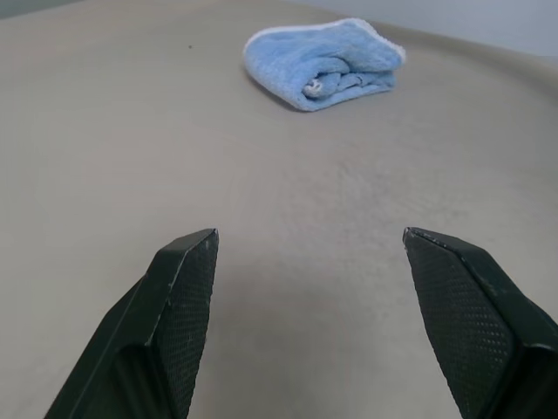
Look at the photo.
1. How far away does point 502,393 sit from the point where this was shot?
0.062 metres.
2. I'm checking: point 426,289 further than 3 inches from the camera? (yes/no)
Yes.
